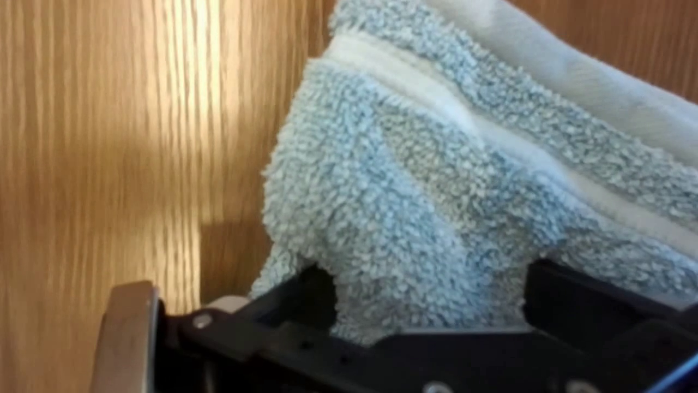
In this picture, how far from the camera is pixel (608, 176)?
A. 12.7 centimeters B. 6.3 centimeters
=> A
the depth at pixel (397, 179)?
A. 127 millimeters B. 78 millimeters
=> A
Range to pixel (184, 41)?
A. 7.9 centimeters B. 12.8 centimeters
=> B
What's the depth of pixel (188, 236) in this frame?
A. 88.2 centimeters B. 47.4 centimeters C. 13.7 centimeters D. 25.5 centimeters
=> C
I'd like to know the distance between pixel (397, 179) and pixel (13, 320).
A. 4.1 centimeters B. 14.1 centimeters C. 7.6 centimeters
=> B
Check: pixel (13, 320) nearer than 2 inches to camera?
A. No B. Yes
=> A
